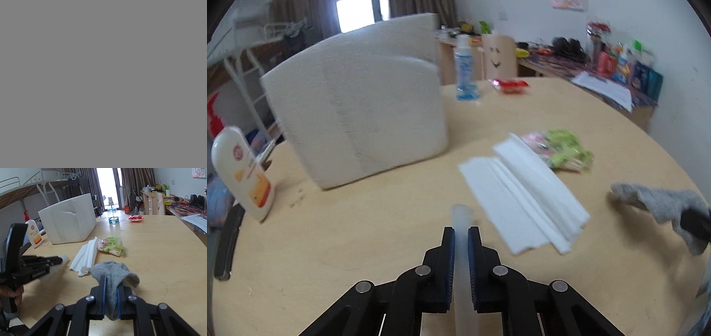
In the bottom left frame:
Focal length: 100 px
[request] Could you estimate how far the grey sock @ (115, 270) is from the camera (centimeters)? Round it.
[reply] Roughly 12 centimeters.
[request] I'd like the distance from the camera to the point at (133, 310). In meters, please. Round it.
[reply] Roughly 0.06 meters.
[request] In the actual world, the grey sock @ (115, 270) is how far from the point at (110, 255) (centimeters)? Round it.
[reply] Roughly 15 centimeters.
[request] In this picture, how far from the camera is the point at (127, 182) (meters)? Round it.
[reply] Roughly 2.72 meters.
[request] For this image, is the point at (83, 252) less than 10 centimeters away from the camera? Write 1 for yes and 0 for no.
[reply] 0
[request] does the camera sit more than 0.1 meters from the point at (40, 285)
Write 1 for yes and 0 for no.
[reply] 1
